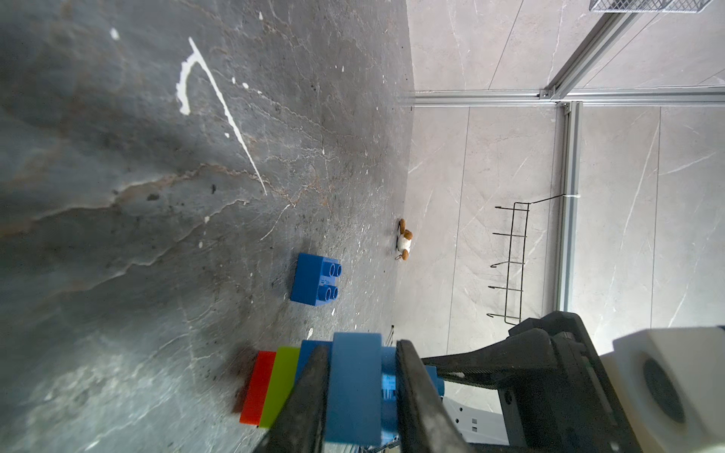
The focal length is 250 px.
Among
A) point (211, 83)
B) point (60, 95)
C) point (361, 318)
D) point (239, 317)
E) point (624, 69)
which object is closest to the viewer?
point (60, 95)

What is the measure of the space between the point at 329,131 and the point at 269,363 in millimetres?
160

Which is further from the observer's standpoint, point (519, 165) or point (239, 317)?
point (519, 165)

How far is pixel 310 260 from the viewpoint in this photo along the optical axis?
0.588 ft

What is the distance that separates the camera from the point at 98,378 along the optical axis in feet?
0.24

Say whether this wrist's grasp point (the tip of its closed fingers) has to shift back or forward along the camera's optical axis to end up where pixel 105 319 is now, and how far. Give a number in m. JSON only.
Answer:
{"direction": "back", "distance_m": 0.021}

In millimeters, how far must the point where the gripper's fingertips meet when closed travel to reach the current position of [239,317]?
70

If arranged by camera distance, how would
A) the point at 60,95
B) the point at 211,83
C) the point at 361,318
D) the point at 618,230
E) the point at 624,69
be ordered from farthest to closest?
the point at 618,230 → the point at 624,69 → the point at 361,318 → the point at 211,83 → the point at 60,95

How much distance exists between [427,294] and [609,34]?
0.71 meters

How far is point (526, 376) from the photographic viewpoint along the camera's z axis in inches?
6.12

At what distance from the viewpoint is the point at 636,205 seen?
697mm

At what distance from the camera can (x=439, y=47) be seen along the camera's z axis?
628mm

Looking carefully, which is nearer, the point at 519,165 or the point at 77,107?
the point at 77,107

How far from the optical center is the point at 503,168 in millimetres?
787

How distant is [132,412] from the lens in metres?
0.08

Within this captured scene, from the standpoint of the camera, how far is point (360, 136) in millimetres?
289

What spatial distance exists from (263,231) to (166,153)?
0.201ft

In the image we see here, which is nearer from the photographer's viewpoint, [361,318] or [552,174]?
[361,318]

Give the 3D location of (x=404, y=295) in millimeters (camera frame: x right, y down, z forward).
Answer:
(144, 245, 841)

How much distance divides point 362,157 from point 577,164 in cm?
73.1

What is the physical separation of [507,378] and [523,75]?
794 mm

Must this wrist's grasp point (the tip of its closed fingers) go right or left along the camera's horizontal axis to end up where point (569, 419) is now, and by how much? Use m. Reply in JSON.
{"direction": "right", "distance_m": 0.108}

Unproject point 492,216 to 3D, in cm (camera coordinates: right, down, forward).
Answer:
(40.8, 0.0, 78.5)

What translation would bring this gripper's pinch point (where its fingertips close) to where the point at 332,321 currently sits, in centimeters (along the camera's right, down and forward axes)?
(-3.0, 5.1, 16.6)

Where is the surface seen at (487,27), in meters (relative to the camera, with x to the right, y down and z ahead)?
(0.277, -0.389, 0.557)

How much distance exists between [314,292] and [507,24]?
0.67 meters

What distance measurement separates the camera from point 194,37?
0.300 feet
